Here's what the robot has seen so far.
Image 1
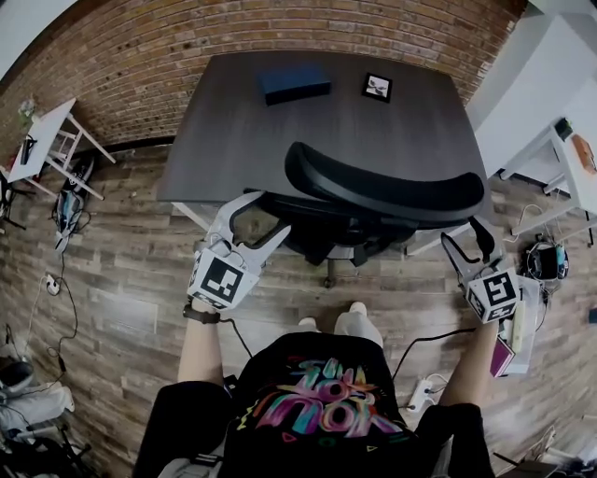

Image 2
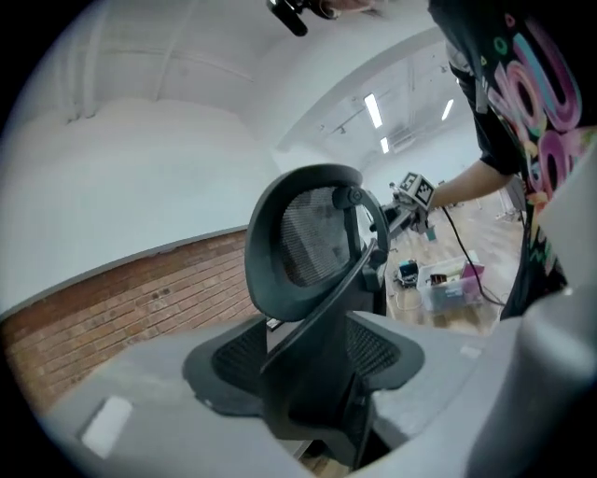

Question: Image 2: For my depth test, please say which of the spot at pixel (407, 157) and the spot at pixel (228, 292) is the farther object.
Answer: The spot at pixel (407, 157)

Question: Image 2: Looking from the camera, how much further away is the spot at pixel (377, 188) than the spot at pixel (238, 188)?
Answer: 2969 mm

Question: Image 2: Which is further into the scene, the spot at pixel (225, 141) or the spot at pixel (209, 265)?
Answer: The spot at pixel (225, 141)

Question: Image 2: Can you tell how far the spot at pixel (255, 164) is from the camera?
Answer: 1348 mm

